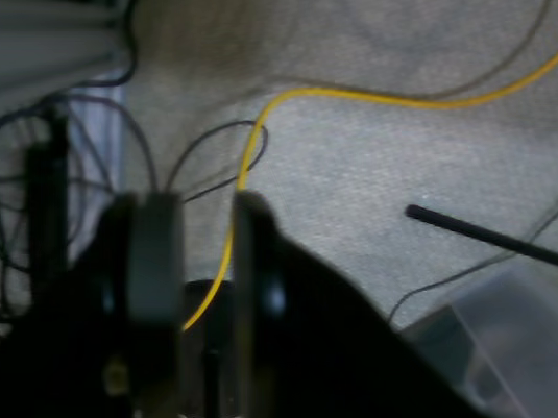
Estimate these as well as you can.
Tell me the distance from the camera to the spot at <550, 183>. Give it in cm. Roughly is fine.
About 76cm.
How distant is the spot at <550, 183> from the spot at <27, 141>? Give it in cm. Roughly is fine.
About 63cm.
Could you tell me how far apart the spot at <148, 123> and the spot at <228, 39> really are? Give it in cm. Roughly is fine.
About 13cm.
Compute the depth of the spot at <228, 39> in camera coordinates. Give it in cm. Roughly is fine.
About 66cm.
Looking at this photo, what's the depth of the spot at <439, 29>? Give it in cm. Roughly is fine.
About 69cm.
